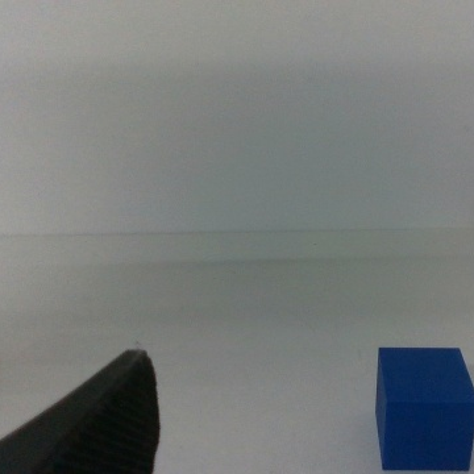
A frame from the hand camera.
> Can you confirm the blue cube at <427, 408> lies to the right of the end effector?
yes
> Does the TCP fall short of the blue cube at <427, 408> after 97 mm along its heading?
yes
